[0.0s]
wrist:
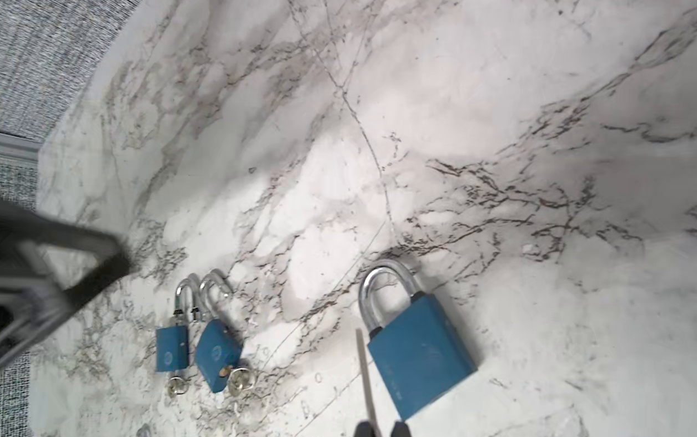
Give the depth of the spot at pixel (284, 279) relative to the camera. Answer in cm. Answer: The distance between the lens and the spot at pixel (284, 279) is 25.9 centimetres.
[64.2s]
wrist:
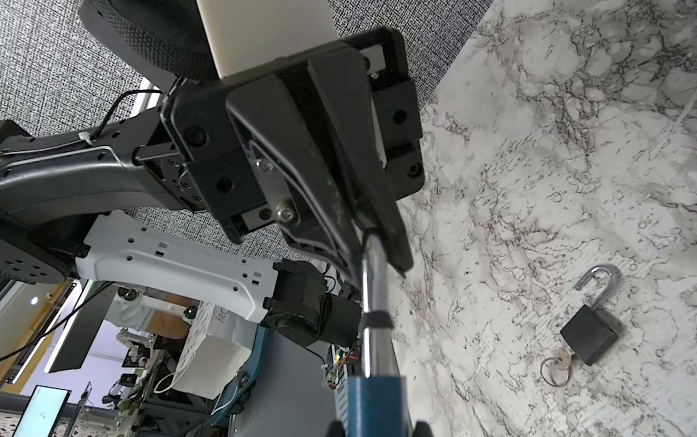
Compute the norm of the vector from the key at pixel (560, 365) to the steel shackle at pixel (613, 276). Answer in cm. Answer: In the real scene, the key at pixel (560, 365) and the steel shackle at pixel (613, 276) are separated by 7.4 centimetres, point to point.
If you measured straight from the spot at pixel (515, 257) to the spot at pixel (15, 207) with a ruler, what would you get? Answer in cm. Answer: A string stretched from the spot at pixel (515, 257) to the spot at pixel (15, 207) would measure 43.3 centimetres.
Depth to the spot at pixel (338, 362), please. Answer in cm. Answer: The camera sees the spot at pixel (338, 362) at a depth of 54.3 centimetres.
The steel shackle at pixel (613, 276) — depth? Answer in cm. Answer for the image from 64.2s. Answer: The depth of the steel shackle at pixel (613, 276) is 25.2 centimetres.
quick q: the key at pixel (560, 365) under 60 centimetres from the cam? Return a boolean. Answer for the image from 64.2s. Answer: true
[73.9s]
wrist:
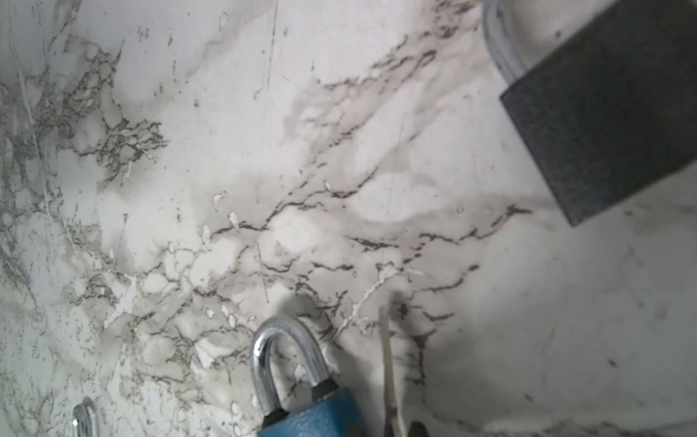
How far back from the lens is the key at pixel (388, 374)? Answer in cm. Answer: From the lens, the key at pixel (388, 374) is about 10.1 centimetres away.
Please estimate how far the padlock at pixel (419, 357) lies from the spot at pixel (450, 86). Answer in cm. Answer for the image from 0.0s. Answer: The real-world distance between the padlock at pixel (419, 357) and the spot at pixel (450, 86) is approximately 12.5 centimetres.
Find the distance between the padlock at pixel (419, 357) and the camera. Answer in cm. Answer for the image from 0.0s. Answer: The distance from the camera to the padlock at pixel (419, 357) is 16.6 centimetres.
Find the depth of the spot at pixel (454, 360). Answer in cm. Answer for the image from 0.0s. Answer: Relative to the camera, the spot at pixel (454, 360) sits at a depth of 15.5 centimetres.
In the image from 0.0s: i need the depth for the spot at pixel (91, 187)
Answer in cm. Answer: Seen from the camera, the spot at pixel (91, 187) lies at a depth of 55.6 centimetres.
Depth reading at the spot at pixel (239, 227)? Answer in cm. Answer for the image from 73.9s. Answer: The distance between the camera and the spot at pixel (239, 227) comes out to 14.1 centimetres.
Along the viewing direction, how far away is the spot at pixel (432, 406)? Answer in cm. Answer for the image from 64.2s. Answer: The spot at pixel (432, 406) has a depth from the camera of 36.5 centimetres.
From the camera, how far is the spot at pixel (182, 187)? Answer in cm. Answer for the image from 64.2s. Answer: The camera depth at the spot at pixel (182, 187) is 28.5 centimetres.
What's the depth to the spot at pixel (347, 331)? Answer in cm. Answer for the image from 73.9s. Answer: From the look of it, the spot at pixel (347, 331) is 11.1 centimetres from the camera.
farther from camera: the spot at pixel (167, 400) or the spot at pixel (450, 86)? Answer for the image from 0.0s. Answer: Out of the spot at pixel (167, 400) and the spot at pixel (450, 86), the one further from the camera is the spot at pixel (167, 400).
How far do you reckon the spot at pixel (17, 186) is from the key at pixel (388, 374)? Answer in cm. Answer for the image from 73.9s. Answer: distance from the spot at pixel (17, 186) to the key at pixel (388, 374) is roughly 32.3 centimetres
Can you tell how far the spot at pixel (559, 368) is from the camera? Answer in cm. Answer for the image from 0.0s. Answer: The camera is separated from the spot at pixel (559, 368) by 13.9 centimetres.
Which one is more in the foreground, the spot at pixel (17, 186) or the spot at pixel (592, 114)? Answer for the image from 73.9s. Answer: The nearer to the camera, of the spot at pixel (17, 186) and the spot at pixel (592, 114), is the spot at pixel (592, 114).
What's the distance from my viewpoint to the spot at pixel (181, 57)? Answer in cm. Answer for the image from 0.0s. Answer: Along the camera's viewing axis, the spot at pixel (181, 57) is 40.0 centimetres out.
